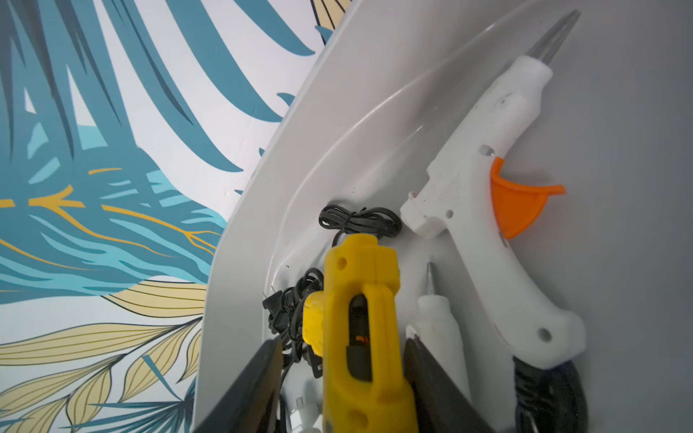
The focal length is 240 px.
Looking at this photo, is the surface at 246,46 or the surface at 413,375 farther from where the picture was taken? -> The surface at 246,46.
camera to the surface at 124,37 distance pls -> 17.6 centimeters.
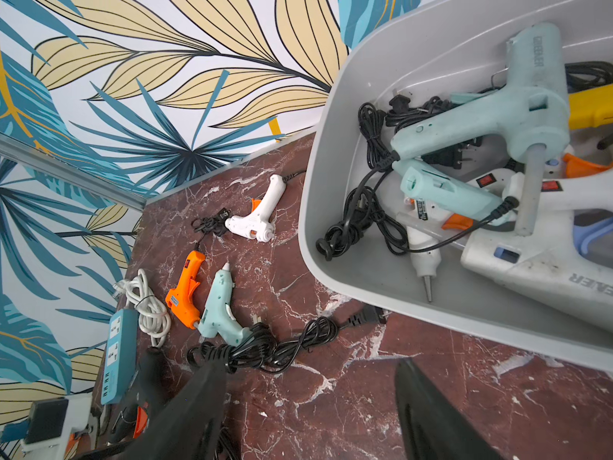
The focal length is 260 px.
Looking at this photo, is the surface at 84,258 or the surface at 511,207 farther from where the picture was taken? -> The surface at 84,258.
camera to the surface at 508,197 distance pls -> 22.1 centimeters.
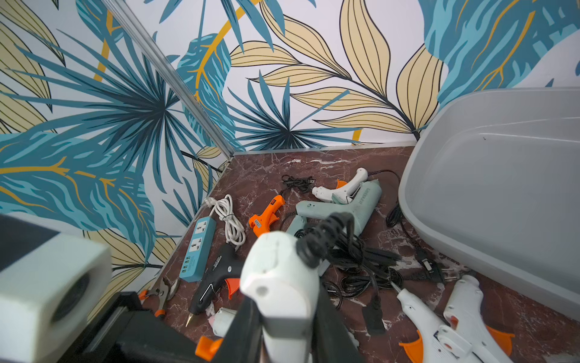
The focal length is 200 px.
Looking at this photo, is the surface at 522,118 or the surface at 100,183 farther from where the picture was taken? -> The surface at 100,183.
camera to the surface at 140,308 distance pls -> 14.9 centimeters.
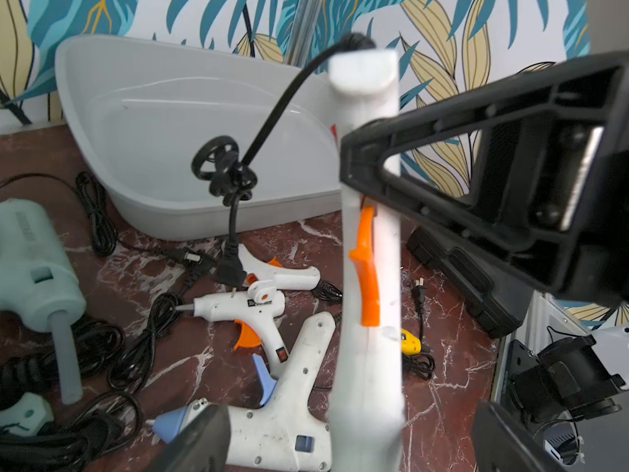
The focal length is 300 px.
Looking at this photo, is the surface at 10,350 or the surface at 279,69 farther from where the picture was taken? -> The surface at 279,69.
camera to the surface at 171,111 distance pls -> 56.2 centimeters.
